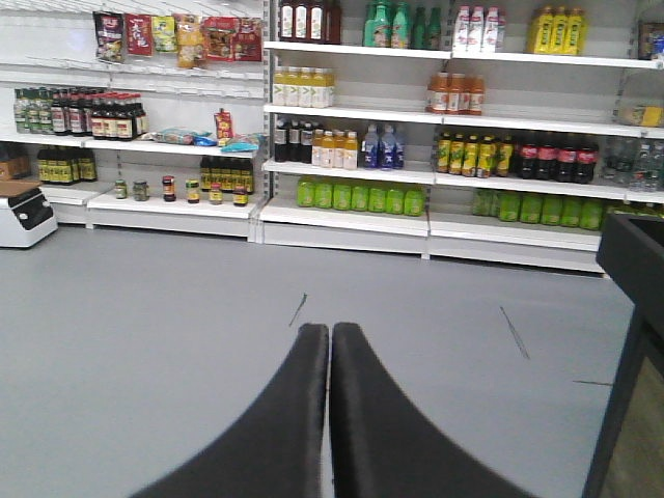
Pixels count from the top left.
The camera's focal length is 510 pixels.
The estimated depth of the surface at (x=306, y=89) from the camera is 253 cm.
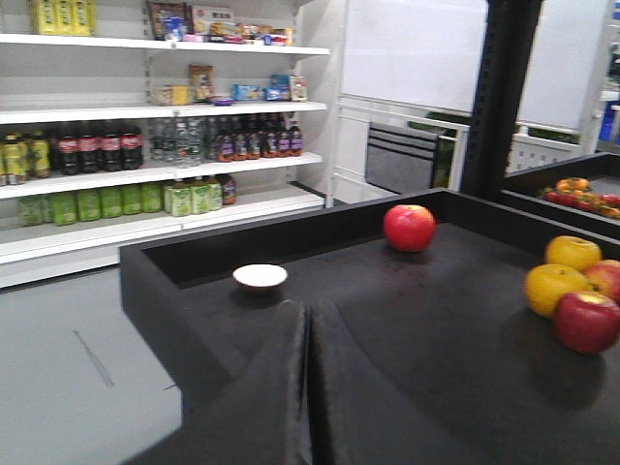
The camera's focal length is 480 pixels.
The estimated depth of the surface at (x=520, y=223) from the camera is 96 cm.
